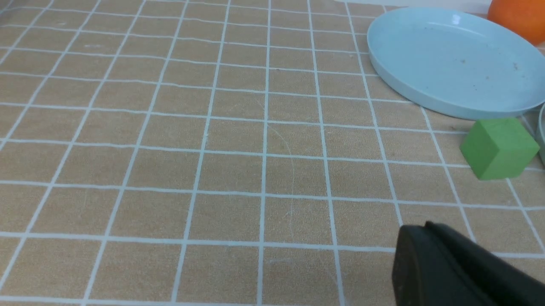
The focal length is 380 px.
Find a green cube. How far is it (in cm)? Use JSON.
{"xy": [498, 148], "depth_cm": 26.7}
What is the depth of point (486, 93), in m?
0.362
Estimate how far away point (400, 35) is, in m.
0.424
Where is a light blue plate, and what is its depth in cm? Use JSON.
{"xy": [455, 60], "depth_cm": 40.0}
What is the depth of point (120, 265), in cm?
21.0
